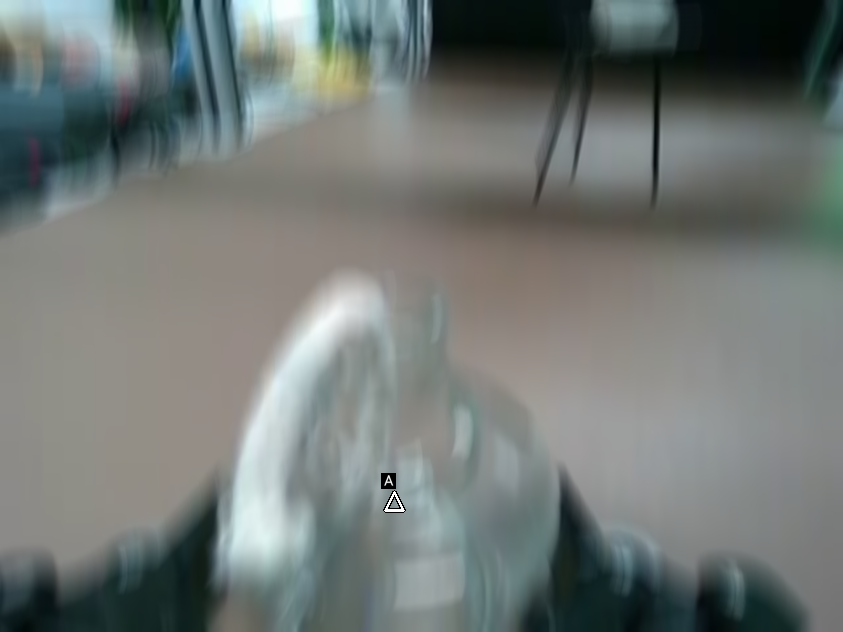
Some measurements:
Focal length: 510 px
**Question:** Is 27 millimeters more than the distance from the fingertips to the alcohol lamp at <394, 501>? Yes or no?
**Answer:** no

